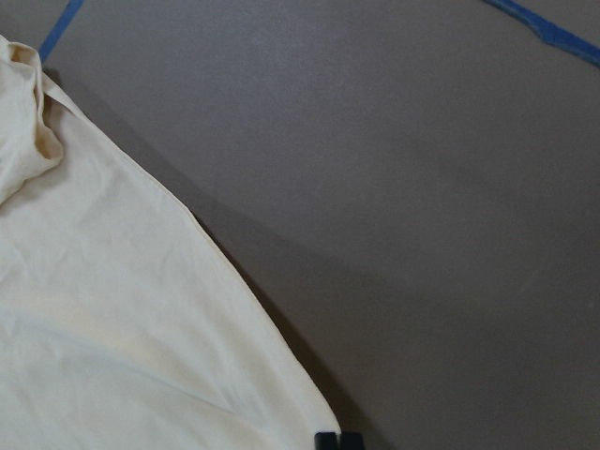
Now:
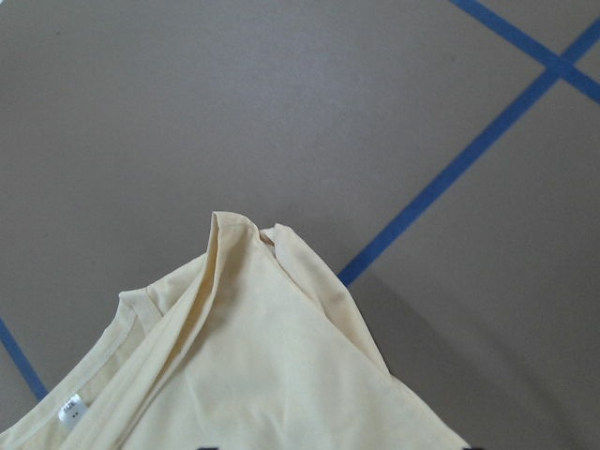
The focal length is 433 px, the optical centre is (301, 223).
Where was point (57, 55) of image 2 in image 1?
out of view
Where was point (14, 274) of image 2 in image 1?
out of view
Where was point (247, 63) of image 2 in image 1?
out of view
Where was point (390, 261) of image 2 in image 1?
[64, 46]
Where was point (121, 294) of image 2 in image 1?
out of view
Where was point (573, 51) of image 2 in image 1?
out of view
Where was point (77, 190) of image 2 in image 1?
out of view
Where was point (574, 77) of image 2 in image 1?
out of view
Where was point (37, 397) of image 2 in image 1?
out of view
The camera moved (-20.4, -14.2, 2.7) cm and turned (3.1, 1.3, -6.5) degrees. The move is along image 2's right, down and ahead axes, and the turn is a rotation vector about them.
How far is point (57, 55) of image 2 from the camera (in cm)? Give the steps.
In image 1: out of view, so can't triangulate
Depth ≈ 36.3 cm
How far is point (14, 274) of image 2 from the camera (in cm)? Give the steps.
In image 1: out of view, so can't triangulate
Depth ≈ 33.1 cm
